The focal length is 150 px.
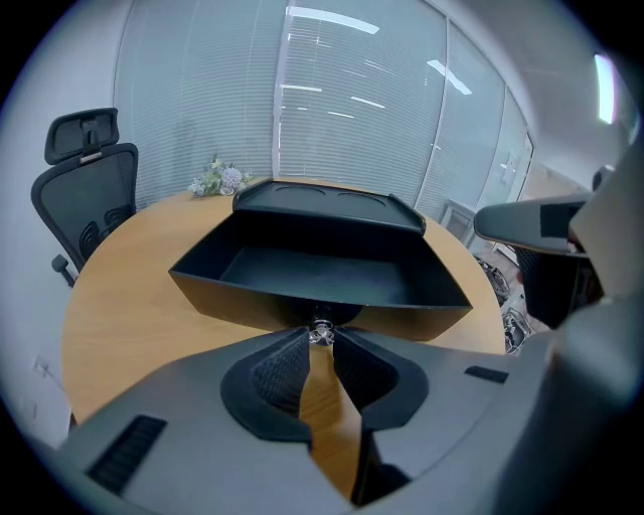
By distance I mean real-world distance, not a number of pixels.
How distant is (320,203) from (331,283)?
0.323 ft

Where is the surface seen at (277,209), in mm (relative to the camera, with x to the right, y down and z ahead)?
(-48, -50, 157)

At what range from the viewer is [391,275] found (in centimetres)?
16.8

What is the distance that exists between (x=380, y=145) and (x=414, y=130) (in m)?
0.280

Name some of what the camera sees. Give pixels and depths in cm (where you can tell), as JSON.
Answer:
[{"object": "round bench", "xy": [132, 303]}, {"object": "drawer", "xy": [323, 272], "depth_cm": 16.0}, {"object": "tiny shiny knob", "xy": [320, 329], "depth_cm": 9.8}]

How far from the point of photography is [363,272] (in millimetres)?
167

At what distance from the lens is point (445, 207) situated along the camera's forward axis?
1.157 metres

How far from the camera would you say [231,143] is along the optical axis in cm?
59.5

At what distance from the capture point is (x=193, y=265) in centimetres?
11.5

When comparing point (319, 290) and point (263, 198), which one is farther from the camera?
point (263, 198)

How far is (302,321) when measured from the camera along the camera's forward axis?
4.30 inches

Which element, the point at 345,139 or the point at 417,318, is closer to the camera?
the point at 417,318

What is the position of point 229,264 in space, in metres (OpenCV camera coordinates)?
(-0.101, 0.009, 0.153)

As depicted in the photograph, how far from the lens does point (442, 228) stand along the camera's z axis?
1.246 feet

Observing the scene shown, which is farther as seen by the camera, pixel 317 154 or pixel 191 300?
pixel 317 154

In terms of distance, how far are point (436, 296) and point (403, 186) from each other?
1.086 meters

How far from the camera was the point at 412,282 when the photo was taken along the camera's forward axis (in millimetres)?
158

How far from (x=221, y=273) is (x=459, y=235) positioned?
1.822 m
